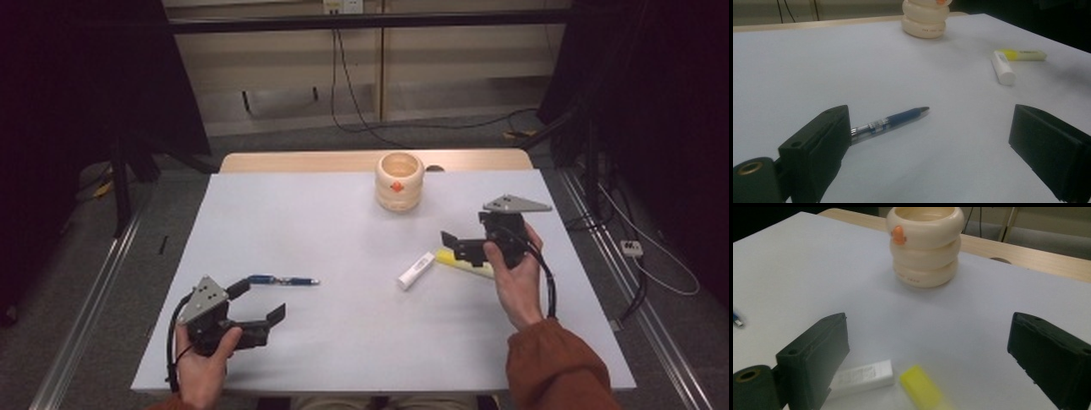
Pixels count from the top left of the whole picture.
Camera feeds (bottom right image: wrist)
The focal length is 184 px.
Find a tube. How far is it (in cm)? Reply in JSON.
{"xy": [863, 375], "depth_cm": 17.3}
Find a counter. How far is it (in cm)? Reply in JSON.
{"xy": [796, 266], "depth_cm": 34.2}
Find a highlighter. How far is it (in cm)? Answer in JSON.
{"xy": [925, 386], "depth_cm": 16.9}
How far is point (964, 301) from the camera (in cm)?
25.6
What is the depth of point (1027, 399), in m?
0.169
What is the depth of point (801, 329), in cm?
24.2
